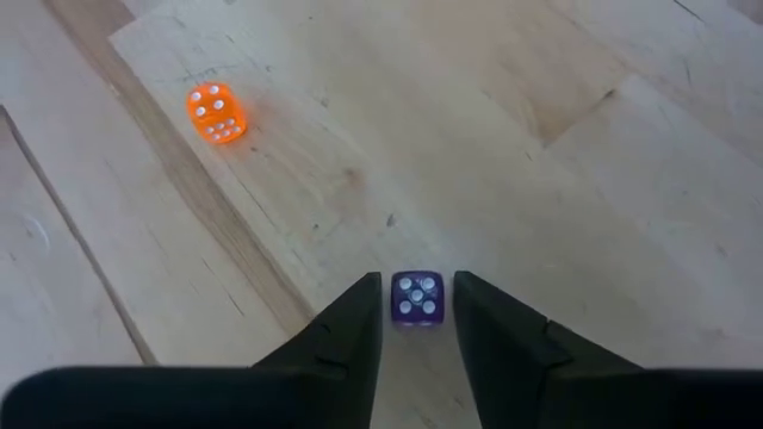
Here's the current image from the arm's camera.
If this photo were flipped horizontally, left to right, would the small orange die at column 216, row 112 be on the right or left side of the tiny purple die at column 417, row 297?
right
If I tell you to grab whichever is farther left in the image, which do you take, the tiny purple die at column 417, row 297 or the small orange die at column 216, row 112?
the small orange die
